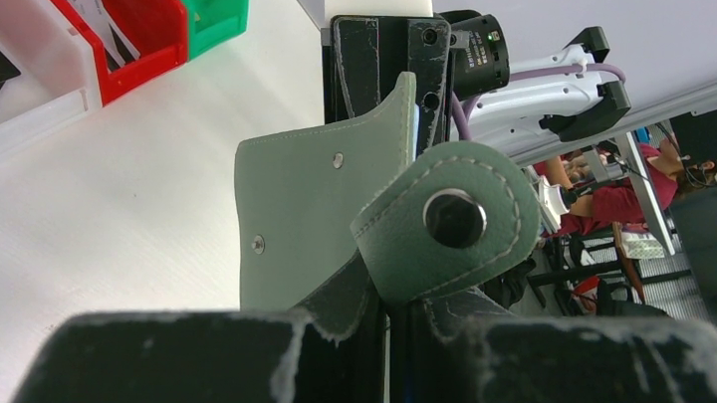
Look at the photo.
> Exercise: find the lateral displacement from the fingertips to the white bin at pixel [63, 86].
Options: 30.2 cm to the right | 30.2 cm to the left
30.2 cm to the left
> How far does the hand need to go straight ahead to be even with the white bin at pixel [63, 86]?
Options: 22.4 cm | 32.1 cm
22.4 cm
